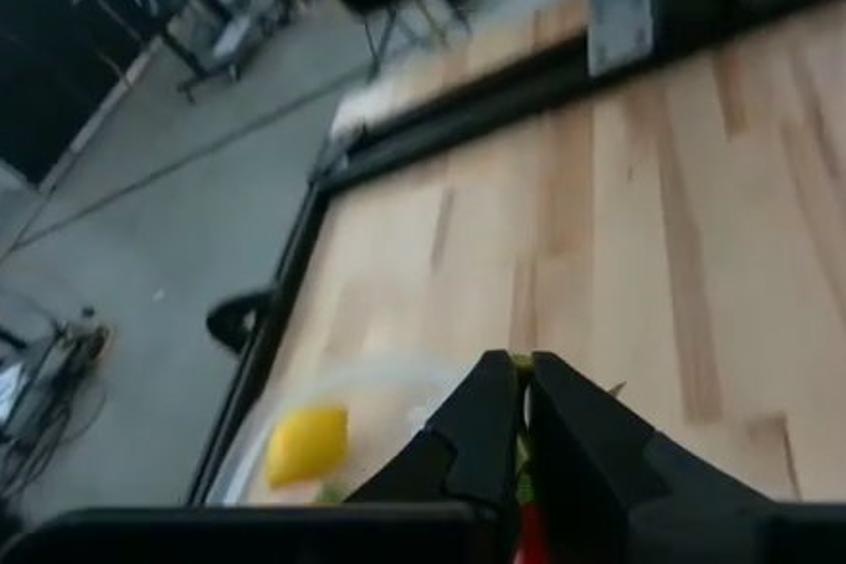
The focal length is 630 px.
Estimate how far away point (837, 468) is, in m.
0.245
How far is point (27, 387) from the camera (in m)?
2.547
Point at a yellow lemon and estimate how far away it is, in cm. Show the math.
Pixel: (304, 445)
Edges: (268, 448), (349, 443)
Size in pixels = sqrt((349 - 268)^2 + (448 - 443)^2) = 81 px
Real size ≈ 4.7 cm
Distance = focal length * real size / size in pixels = 630 * 4.7 / 81 = 36.6 cm
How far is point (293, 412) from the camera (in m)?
0.377
